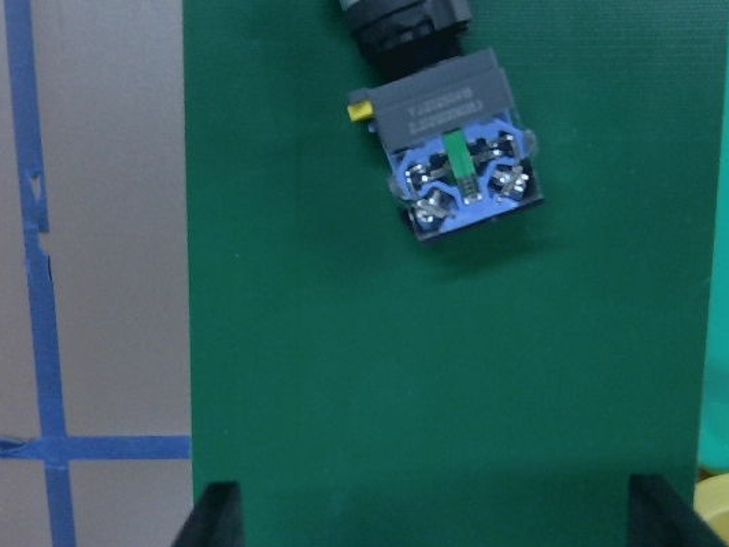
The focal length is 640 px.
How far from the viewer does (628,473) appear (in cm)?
18.5

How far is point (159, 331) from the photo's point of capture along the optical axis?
10.09 inches

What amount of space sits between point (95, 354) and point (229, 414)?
0.326 ft

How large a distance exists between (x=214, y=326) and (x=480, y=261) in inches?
3.06

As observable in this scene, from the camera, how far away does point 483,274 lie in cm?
17.9

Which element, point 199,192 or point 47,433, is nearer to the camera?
point 199,192

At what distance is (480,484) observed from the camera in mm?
188

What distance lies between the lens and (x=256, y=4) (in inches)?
6.71

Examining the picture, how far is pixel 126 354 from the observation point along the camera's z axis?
0.258 m

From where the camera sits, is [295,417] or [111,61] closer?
[295,417]

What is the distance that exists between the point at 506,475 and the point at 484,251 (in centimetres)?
6.6

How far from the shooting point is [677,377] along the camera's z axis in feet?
0.594

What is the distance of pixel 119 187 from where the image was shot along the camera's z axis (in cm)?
24.9

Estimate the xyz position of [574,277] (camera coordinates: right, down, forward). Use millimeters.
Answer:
(59, 1, 178)

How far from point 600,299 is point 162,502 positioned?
0.638 ft

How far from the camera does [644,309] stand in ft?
0.586

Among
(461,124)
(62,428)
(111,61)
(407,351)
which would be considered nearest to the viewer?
(461,124)

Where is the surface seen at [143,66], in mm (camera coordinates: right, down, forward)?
(-83, -78, 242)

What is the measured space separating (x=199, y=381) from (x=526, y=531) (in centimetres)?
10.6

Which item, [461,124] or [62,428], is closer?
[461,124]

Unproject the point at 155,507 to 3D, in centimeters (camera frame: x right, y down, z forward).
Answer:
(-8.6, 9.7, 26.7)

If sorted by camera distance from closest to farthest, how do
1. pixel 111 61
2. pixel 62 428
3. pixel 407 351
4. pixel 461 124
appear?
1. pixel 461 124
2. pixel 407 351
3. pixel 111 61
4. pixel 62 428

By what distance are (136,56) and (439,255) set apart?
0.146m
